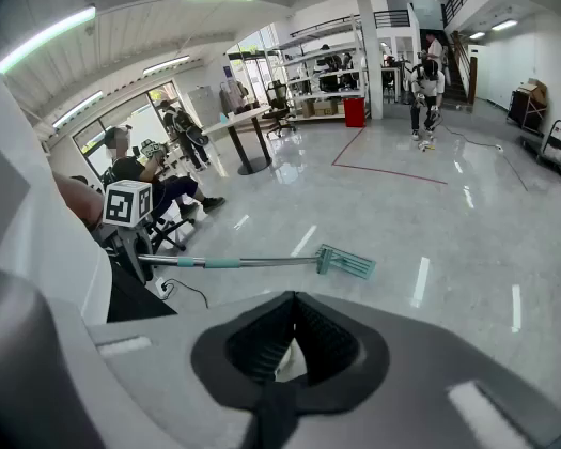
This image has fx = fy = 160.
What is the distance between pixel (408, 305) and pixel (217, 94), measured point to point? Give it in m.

5.865 meters.

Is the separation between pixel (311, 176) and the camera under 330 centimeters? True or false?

True.

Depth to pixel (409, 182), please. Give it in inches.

40.0 inches.

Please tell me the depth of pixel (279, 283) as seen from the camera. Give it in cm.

86.1 centimeters.

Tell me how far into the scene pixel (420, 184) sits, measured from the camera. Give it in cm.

96.7 centimeters.

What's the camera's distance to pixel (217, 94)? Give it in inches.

150.3 inches.

